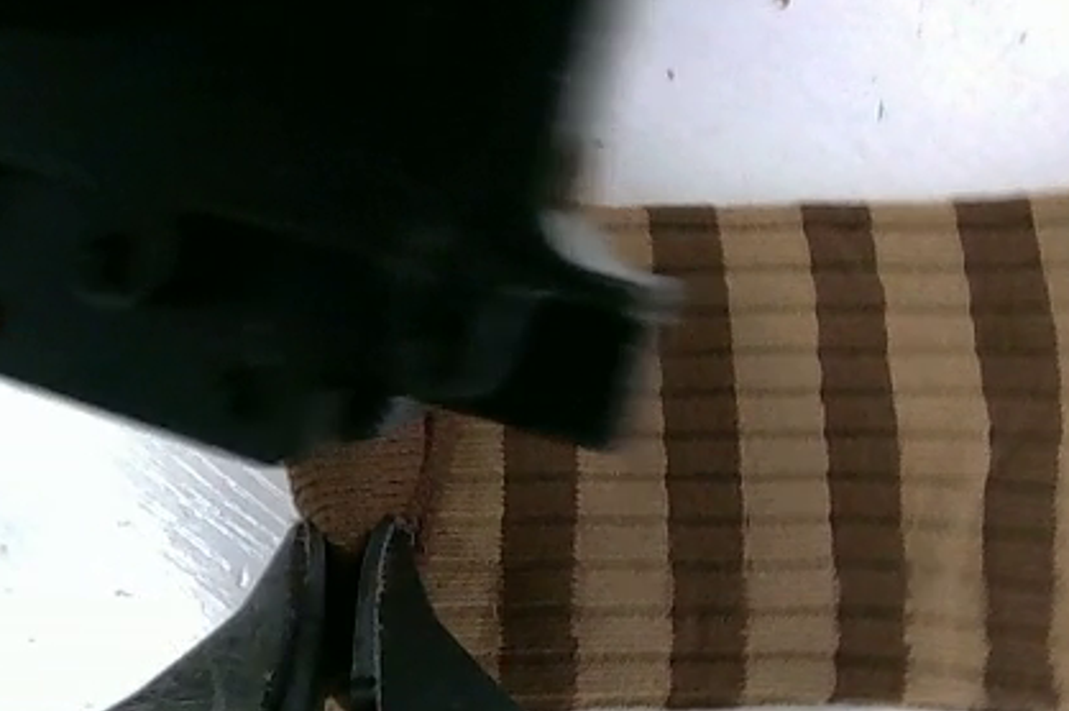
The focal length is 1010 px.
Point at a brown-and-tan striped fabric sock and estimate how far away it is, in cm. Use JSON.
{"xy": [896, 484], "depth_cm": 15.6}
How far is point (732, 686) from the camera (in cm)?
15.3
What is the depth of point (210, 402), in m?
0.07
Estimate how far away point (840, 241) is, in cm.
16.0
